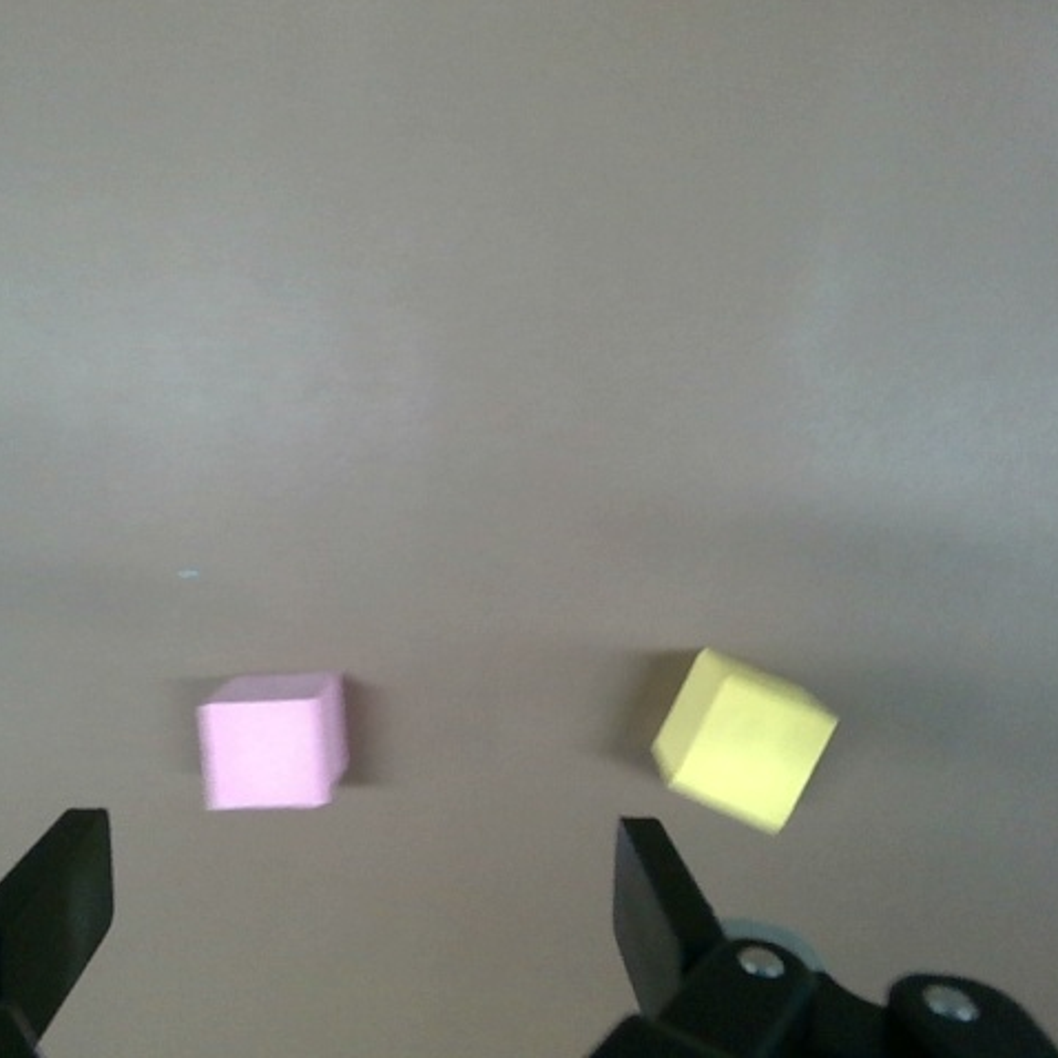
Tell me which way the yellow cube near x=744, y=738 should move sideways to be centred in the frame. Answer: left
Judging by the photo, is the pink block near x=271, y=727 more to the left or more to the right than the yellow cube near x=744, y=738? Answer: left
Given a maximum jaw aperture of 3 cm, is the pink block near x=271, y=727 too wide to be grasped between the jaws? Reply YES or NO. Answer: YES
